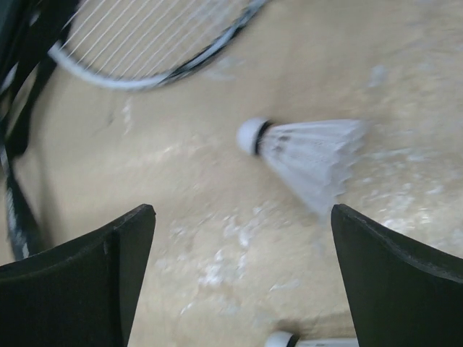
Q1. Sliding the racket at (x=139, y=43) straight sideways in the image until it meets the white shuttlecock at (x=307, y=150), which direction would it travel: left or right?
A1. right

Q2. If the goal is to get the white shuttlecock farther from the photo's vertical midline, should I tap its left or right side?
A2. left

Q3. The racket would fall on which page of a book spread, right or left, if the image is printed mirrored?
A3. right

